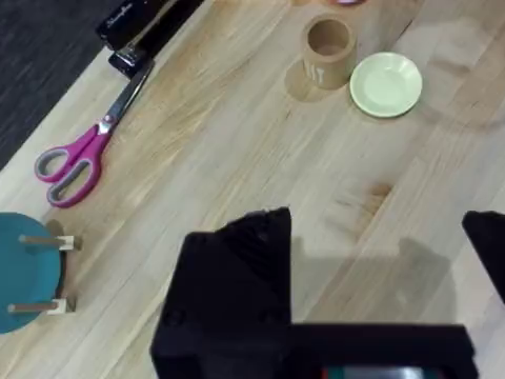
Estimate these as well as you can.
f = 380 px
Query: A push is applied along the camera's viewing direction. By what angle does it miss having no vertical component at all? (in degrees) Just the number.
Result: 71
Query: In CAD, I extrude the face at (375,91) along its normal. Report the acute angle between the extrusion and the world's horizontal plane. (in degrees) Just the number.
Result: 88
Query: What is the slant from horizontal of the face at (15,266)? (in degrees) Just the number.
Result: 77
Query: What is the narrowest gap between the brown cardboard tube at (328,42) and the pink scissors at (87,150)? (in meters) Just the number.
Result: 0.191
